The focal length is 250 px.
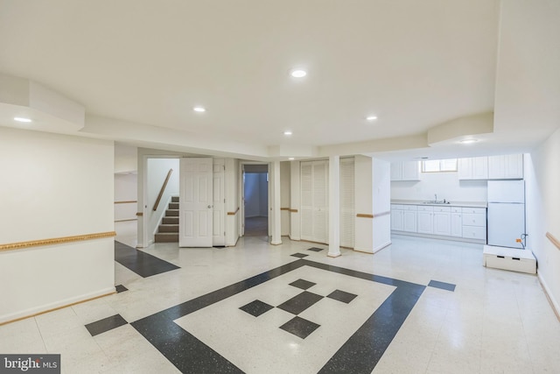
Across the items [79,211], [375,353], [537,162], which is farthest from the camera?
[537,162]

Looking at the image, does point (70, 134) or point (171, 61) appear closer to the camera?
point (171, 61)

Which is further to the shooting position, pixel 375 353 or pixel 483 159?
pixel 483 159

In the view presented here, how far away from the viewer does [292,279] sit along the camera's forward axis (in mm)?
3693

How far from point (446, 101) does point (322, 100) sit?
117 cm

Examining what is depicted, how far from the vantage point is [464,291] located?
10.8 feet

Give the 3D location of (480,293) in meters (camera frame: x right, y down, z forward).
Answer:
(2.58, 1.37, 3.20)

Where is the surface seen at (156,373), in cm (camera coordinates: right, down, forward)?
(-92, 138, 184)

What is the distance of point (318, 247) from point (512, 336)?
3.62m

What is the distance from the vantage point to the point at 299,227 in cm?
642

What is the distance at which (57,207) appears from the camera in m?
2.93

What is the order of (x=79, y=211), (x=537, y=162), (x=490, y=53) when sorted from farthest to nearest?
(x=537, y=162), (x=79, y=211), (x=490, y=53)

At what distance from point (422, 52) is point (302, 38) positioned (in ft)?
2.49

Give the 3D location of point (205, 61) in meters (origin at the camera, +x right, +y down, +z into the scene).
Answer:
(-0.50, -0.83, 1.66)

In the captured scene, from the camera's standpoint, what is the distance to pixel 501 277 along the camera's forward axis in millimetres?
3779

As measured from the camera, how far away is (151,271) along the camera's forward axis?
13.3ft

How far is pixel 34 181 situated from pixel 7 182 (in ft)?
0.67

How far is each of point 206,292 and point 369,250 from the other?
3.42 metres

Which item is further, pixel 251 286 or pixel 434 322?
pixel 251 286

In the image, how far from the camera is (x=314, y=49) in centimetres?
150

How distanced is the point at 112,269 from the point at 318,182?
4385mm

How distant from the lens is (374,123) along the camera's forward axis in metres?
3.24

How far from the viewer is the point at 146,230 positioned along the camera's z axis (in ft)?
18.5
